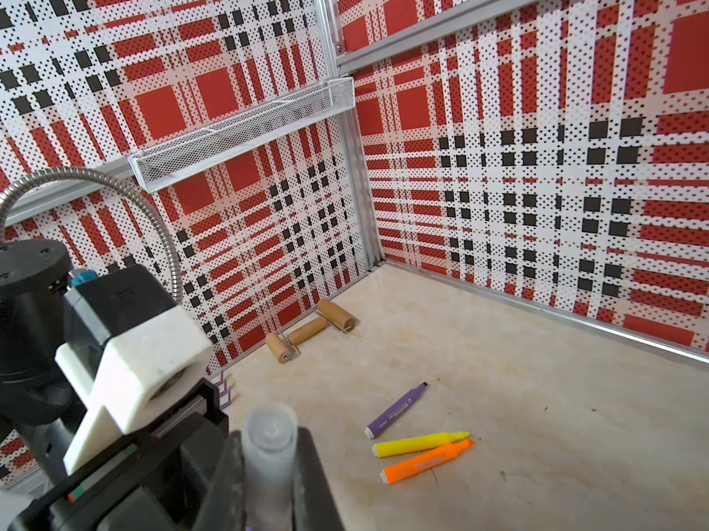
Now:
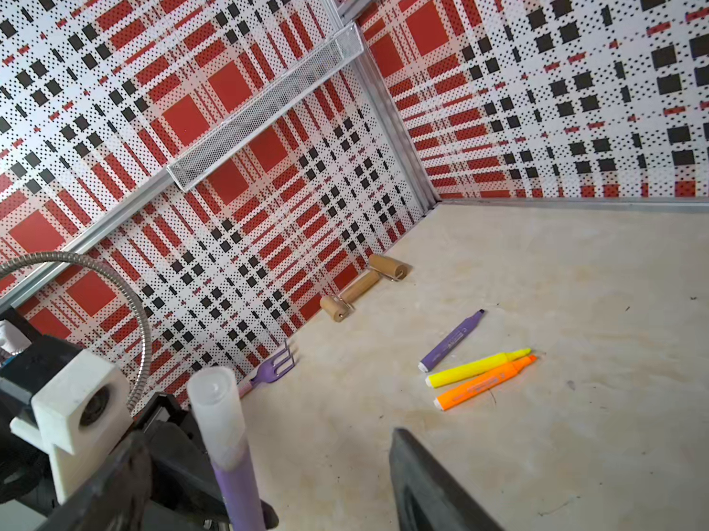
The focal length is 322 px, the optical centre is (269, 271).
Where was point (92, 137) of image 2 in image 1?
[40, 95]
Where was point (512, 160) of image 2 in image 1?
[455, 244]
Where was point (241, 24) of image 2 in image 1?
[242, 34]
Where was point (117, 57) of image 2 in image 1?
[95, 15]
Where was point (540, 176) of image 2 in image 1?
[475, 265]
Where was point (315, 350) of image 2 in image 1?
[254, 390]
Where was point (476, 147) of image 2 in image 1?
[428, 224]
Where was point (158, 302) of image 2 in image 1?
hidden
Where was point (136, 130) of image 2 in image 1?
[99, 104]
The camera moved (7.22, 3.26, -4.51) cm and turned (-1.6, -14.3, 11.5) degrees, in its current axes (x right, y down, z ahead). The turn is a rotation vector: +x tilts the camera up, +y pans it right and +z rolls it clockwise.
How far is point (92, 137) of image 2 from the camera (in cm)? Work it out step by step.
In image 1: (40, 95)
Lens distortion: small, but non-square pixels can throw off triangulation
Depth by eye ~ 60.8 cm
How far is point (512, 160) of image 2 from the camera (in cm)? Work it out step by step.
In image 1: (455, 244)
Lens distortion: small, but non-square pixels can throw off triangulation
Depth by eye ~ 61.5 cm
